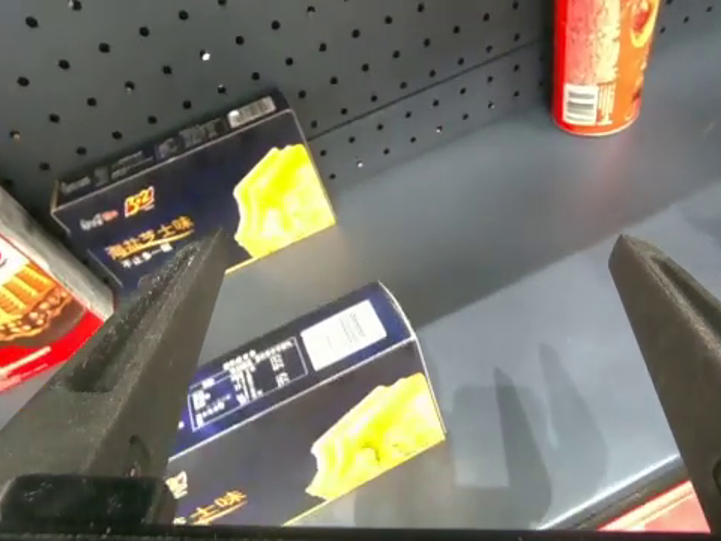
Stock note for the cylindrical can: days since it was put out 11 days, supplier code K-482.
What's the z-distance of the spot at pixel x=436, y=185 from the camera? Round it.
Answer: I'd say 0.40 meters.
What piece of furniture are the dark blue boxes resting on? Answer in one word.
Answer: Shelf
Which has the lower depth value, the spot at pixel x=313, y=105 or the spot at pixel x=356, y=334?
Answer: That would be the spot at pixel x=356, y=334.
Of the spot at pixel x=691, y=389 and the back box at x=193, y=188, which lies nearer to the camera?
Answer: I'd say the spot at pixel x=691, y=389.
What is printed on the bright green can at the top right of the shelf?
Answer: The can at the top right is red and orange, not green, and a barcode is visible on it.
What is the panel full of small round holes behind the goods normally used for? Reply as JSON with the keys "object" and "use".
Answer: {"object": "perforated back panel", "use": "holding hooks or fittings for displaying goods"}
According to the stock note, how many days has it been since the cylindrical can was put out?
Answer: It has been 11 days since the can was put out.
